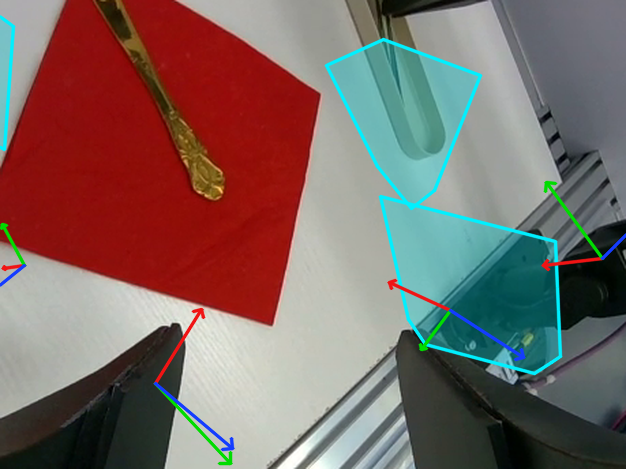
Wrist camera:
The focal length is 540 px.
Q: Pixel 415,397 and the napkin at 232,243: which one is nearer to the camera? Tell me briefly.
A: Of the napkin at 232,243 and pixel 415,397, the one nearer the lens is pixel 415,397.
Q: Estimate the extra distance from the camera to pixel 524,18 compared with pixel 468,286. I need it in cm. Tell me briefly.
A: In this image, pixel 524,18 is behind pixel 468,286 by roughly 18.7 cm.
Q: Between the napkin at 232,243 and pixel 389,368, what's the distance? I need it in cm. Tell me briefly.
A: The vector from the napkin at 232,243 to pixel 389,368 has a length of 18.1 cm.
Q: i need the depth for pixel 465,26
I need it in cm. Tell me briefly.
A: The distance between the lens and pixel 465,26 is 59.9 cm.
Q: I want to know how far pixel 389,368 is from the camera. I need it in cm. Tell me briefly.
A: Along the camera's viewing axis, pixel 389,368 is 45.8 cm out.
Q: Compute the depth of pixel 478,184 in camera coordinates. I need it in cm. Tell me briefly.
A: The z-distance from the camera to pixel 478,184 is 57.2 cm.
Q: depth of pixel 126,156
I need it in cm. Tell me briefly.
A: From where the picture was taken, pixel 126,156 is about 34.7 cm away.
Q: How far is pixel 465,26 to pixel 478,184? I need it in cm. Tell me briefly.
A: Pixel 478,184 lies at a distance from pixel 465,26 of about 17.6 cm.
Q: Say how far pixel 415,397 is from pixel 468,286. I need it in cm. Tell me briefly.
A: Straight-line distance, pixel 415,397 to pixel 468,286: 42.6 cm.
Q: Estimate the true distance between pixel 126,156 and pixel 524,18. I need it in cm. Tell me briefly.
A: The actual distance between pixel 126,156 and pixel 524,18 is close to 59.1 cm.
